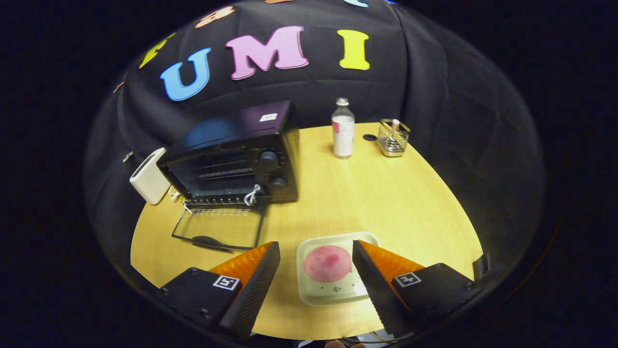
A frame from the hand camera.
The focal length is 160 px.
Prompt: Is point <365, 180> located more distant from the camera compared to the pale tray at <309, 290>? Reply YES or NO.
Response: YES.

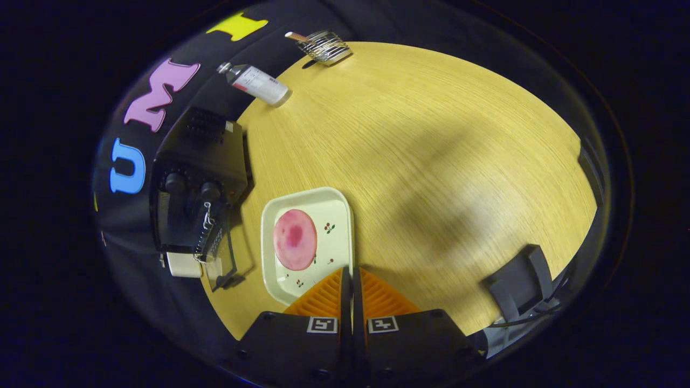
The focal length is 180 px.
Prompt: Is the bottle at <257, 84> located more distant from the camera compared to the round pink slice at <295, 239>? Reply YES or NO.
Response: YES.

